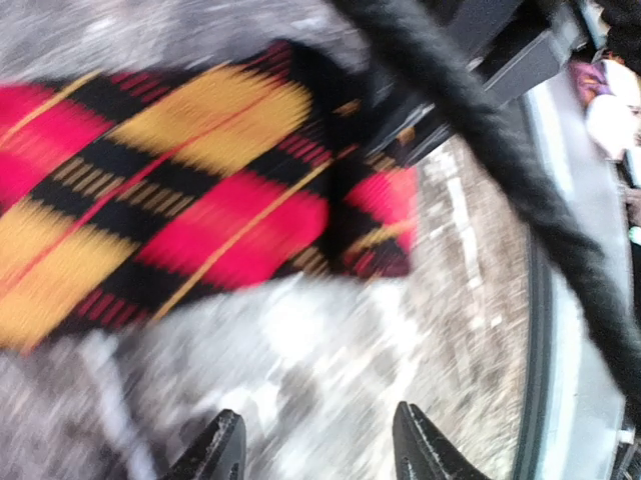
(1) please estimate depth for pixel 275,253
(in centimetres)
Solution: 10.6 cm.
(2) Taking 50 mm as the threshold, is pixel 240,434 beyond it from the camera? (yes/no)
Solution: Yes.
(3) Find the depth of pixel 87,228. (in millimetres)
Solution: 81 mm.
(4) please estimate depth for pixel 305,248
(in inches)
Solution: 4.3 in.
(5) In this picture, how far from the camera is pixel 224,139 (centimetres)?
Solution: 10.2 cm.
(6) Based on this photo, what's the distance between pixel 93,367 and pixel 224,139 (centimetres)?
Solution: 7.9 cm.
